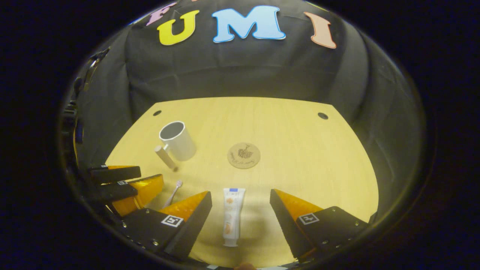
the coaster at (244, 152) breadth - 8.8 centimetres
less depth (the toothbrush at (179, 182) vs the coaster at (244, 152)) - The toothbrush
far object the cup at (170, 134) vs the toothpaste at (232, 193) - The cup
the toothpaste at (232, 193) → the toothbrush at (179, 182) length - 14.0 centimetres
